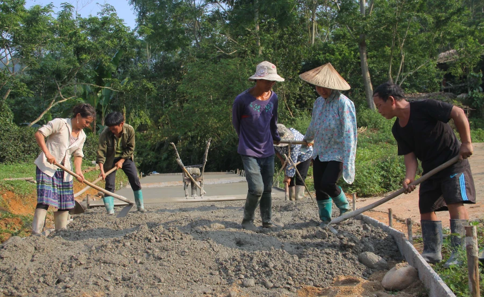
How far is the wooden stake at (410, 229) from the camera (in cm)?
344.1
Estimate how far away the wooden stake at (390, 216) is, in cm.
425.8
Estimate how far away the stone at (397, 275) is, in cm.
297.9
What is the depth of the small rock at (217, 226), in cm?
429.3
